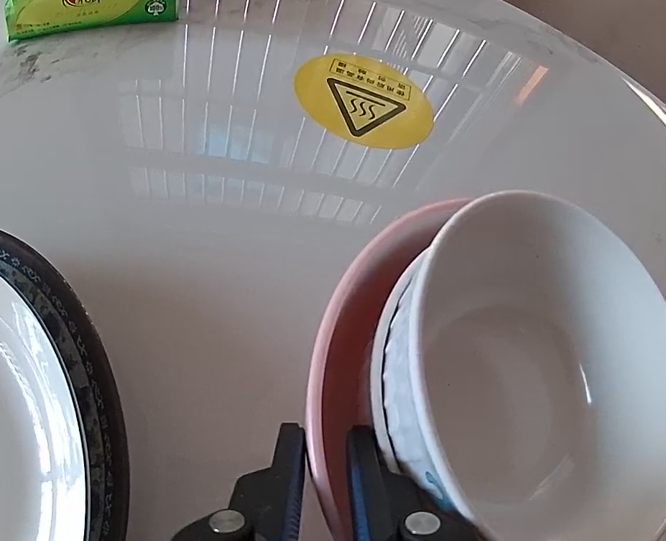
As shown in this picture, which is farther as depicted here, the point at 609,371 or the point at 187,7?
the point at 187,7

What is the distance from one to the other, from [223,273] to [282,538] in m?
0.142

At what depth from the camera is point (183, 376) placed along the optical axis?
0.562 feet

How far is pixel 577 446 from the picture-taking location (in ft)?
0.452

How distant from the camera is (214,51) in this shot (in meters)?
0.269

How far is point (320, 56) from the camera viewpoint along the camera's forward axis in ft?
0.962

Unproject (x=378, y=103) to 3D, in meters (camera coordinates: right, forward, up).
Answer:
(0.031, 0.282, 0.113)

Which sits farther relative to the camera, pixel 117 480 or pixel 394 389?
pixel 117 480

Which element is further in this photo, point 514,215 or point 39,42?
point 39,42

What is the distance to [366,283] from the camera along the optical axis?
129mm

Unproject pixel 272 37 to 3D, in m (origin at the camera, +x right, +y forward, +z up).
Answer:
(-0.043, 0.291, 0.173)

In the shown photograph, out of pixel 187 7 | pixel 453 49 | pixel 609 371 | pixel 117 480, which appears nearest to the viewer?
pixel 117 480

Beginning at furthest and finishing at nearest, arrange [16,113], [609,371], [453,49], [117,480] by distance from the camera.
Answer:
[453,49] > [16,113] > [609,371] > [117,480]

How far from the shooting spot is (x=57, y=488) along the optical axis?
0.370 ft

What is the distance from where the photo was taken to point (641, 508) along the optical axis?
0.100 metres

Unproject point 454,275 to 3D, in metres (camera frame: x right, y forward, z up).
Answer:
(0.038, 0.136, -0.001)

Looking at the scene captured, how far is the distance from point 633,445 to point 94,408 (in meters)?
0.188

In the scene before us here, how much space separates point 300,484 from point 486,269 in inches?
3.58

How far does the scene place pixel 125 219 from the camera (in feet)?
0.644

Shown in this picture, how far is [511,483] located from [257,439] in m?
0.101

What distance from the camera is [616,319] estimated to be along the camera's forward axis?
0.140 meters

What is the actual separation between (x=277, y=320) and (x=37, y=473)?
0.123 metres

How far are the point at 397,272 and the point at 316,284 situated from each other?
0.259 feet
